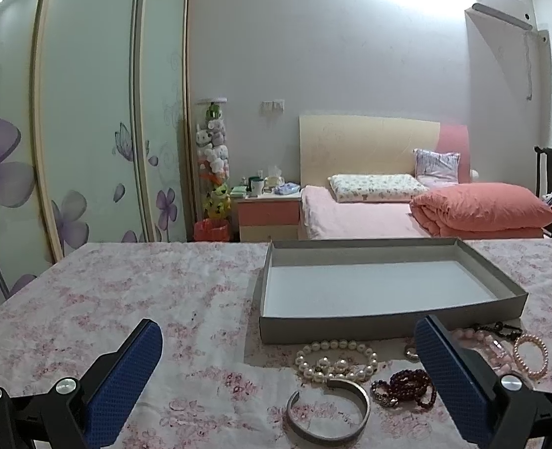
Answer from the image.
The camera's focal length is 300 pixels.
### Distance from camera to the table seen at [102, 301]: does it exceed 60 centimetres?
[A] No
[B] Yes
A

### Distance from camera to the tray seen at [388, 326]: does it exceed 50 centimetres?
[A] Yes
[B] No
B

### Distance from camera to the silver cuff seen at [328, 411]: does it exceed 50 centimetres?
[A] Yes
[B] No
B

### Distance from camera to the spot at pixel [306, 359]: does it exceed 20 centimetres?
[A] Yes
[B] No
A

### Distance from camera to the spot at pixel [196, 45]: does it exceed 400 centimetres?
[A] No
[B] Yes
A

